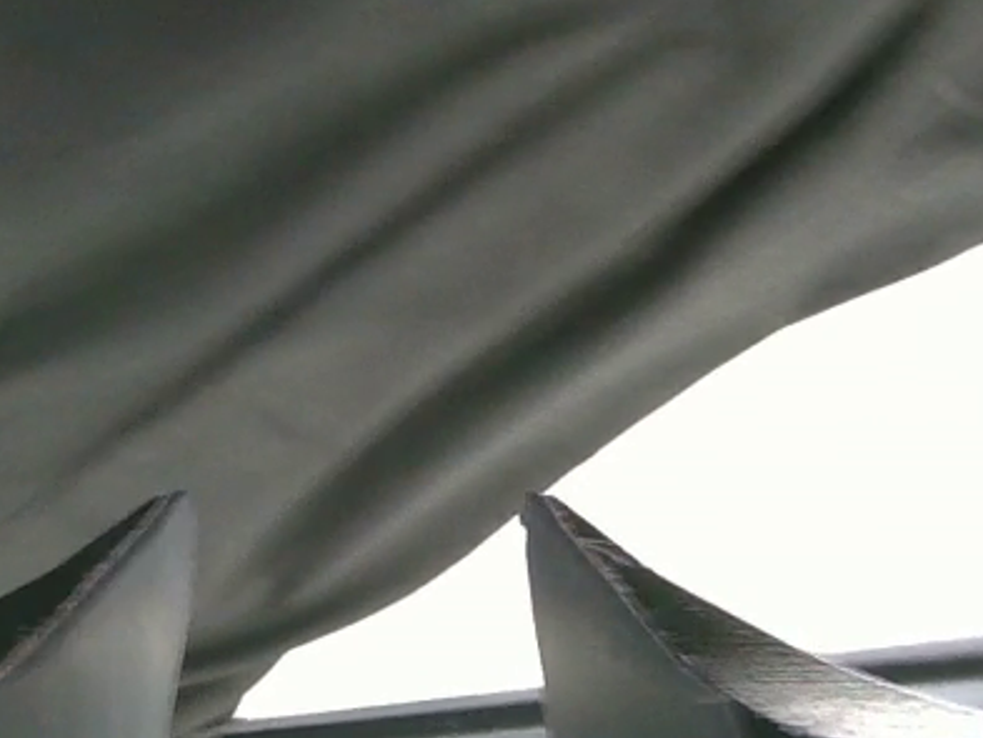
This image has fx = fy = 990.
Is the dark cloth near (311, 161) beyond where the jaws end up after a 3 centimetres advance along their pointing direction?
yes
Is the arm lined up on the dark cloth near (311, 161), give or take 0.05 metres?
yes
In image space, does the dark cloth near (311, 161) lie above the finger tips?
yes
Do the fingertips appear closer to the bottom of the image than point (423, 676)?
no
